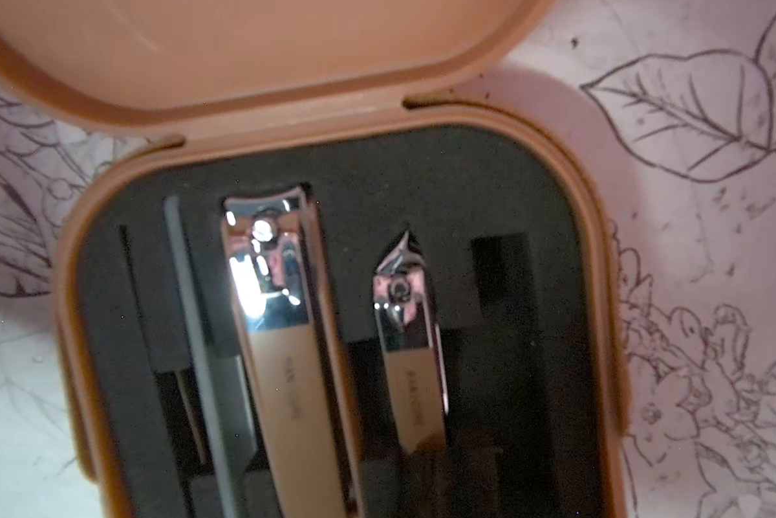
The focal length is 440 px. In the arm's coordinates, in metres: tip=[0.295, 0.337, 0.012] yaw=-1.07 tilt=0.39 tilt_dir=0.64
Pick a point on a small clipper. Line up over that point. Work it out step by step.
Small clipper: pixel (407, 360)
Spot straight below the gripper: (436, 452)
Gap right in the picture ≈ -0.005 m
Gap up in the picture ≈ 0.027 m
Picture right, in the arm's axes = (cos(yaw), sin(yaw)) = (cos(-1.07), sin(-1.07)) = (0.480, -0.877)
Picture up, in the arm's axes = (-sin(yaw), cos(yaw)) = (0.877, 0.480)
Move = gap right · picture right + gap up · picture up = -0.005 · (0.480, -0.877) + 0.027 · (0.877, 0.480) = (0.021, 0.017) m
New position = tip + move = (0.295, 0.337) + (0.021, 0.017) = (0.316, 0.354) m
Length of the move = √(0.021² + 0.017²) = 0.027 m
Lined up to begin with (within 0.02 m)? 0.027 ≥ 0.02, so no
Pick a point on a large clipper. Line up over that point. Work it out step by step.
Large clipper: pixel (290, 386)
Spot straight below the gripper: (436, 452)
Gap right in the picture ≈ -0.028 m
Gap up in the picture ≈ 0.022 m
Picture right, in the arm's axes = (cos(yaw), sin(yaw)) = (cos(-1.07), sin(-1.07)) = (0.480, -0.877)
Picture up, in the arm's axes = (-sin(yaw), cos(yaw)) = (0.877, 0.480)
Move = gap right · picture right + gap up · picture up = -0.028 · (0.480, -0.877) + 0.022 · (0.877, 0.480) = (0.006, 0.035) m
New position = tip + move = (0.295, 0.337) + (0.006, 0.035) = (0.301, 0.372) m
Length of the move = √(0.006² + 0.035²) = 0.036 m
Lined up to begin with (within 0.02 m)? 0.036 ≥ 0.02, so no
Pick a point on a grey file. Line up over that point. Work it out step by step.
Grey file: pixel (209, 386)
Spot straight below the gripper: (436, 452)
Gap right in the picture ≈ -0.044 m
Gap up in the picture ≈ 0.021 m
Picture right, in the arm's axes = (cos(yaw), sin(yaw)) = (cos(-1.07), sin(-1.07)) = (0.480, -0.877)
Picture up, in the arm's axes = (-sin(yaw), cos(yaw)) = (0.877, 0.480)
Move = gap right · picture right + gap up · picture up = -0.044 · (0.480, -0.877) + 0.021 · (0.877, 0.480) = (-0.003, 0.049) m
New position = tip + move = (0.295, 0.337) + (-0.003, 0.049) = (0.292, 0.386) m
Length of the move = √((-0.003)² + 0.049²) = 0.049 m
Lined up to begin with (within 0.02 m)? 0.049 ≥ 0.02, so no
